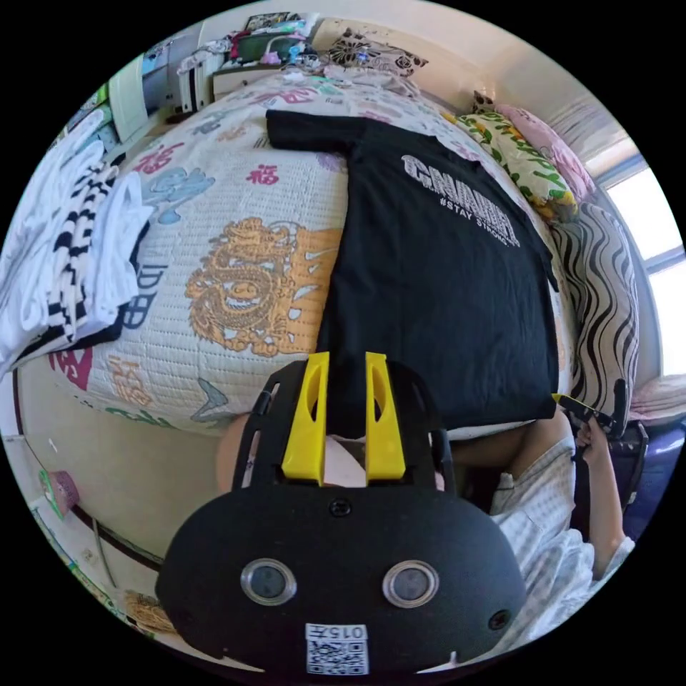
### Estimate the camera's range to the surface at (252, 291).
~176 mm

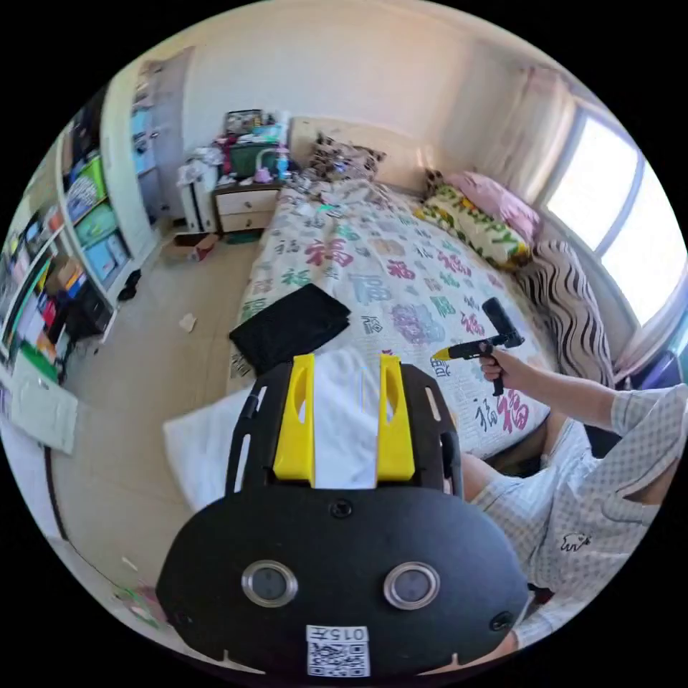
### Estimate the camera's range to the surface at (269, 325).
~501 mm

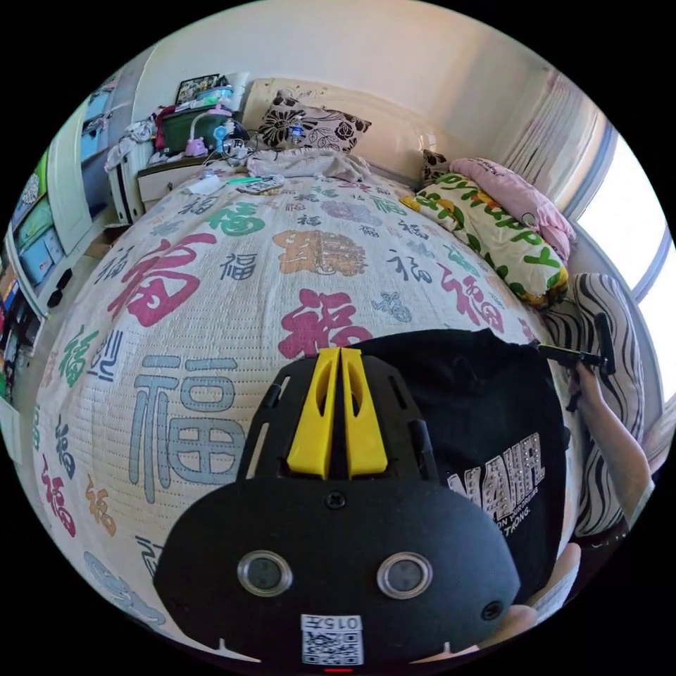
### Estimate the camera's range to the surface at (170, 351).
~176 mm

